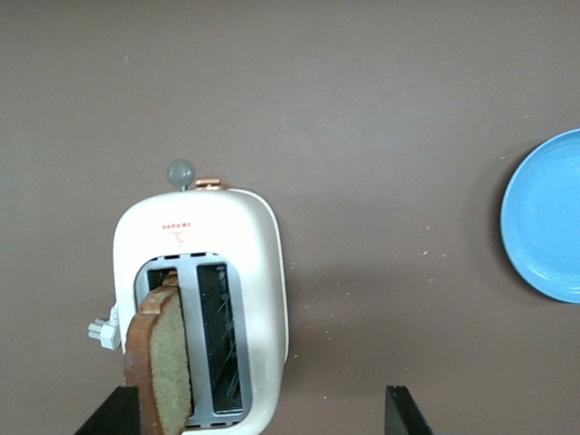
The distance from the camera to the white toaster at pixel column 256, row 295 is 13.5 inches.
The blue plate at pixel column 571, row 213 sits 18.9 inches from the camera.
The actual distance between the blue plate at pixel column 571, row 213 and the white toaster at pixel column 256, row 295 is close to 15.3 inches.
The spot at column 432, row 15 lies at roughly 19.1 inches from the camera.
